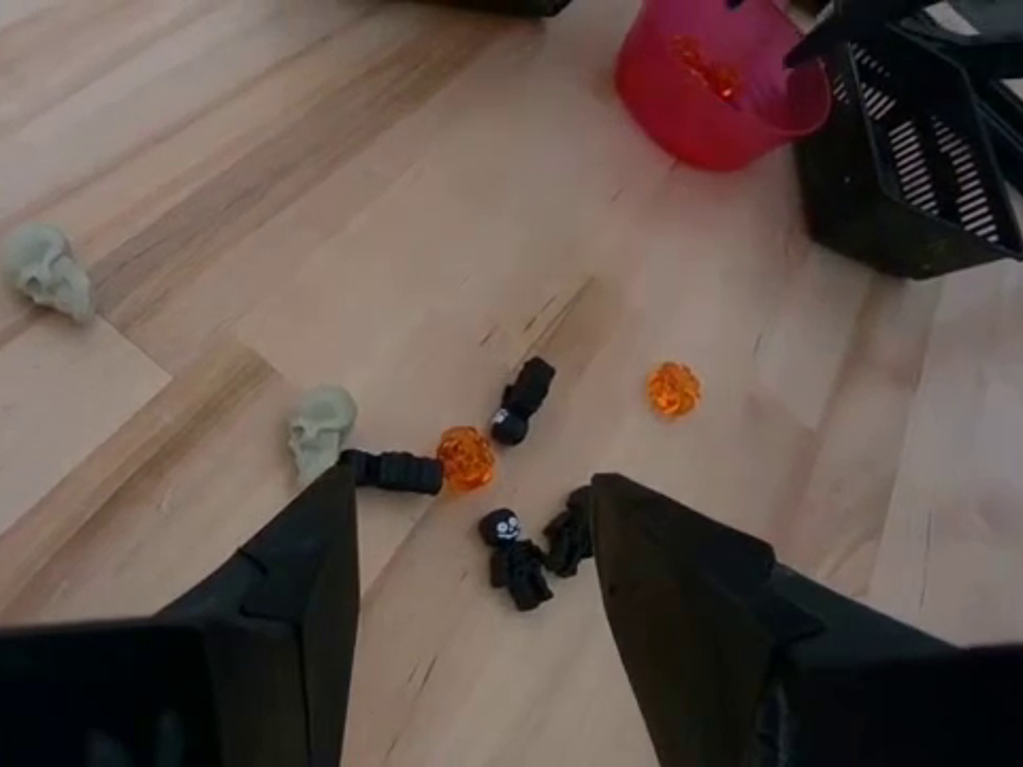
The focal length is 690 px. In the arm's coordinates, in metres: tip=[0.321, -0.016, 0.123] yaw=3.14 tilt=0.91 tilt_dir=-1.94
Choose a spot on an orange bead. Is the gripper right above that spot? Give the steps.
Orange bead: at (467, 459)
Spot straight below the gripper: (308, 625)
Error right in the image ≈ 0.048 m
Error up in the image ≈ 0.057 m
Image right, in the arm's axes = (cos(yaw), sin(yaw)) = (cos(3.14), sin(3.14)) = (-1.000, 0.002)
Image up, in the arm's axes = (-sin(yaw), cos(yaw)) = (-0.002, -1.000)
Move = error right × image right + error up × image up = 0.048 × (-1.000, 0.002) + 0.057 × (-0.002, -1.000) = (-0.048, -0.057) m
Target = tip + move = (0.321, -0.016) + (-0.048, -0.057) = (0.273, -0.073) m
Length of the move = √((-0.048)² + (-0.057)²) = 0.075 m
Lined up (within 0.02 m)? 0.075 ≥ 0.02, so no
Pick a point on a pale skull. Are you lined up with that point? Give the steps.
Pale skull: at (41, 269)
Spot straight below the gripper: (308, 625)
Error right in the image ≈ -0.095 m
Error up in the image ≈ 0.093 m
Image right, in the arm's axes = (cos(yaw), sin(yaw)) = (cos(3.14), sin(3.14)) = (-1.000, 0.002)
Image up, in the arm's axes = (-sin(yaw), cos(yaw)) = (-0.002, -1.000)
Move = error right × image right + error up × image up = -0.095 × (-1.000, 0.002) + 0.093 × (-0.002, -1.000) = (0.095, -0.093) m
Target = tip + move = (0.321, -0.016) + (0.095, -0.093) = (0.416, -0.109) m
Length of the move = √(0.095² + (-0.093)²) = 0.133 m
Lined up (within 0.02 m)? 0.133 ≥ 0.02, so no
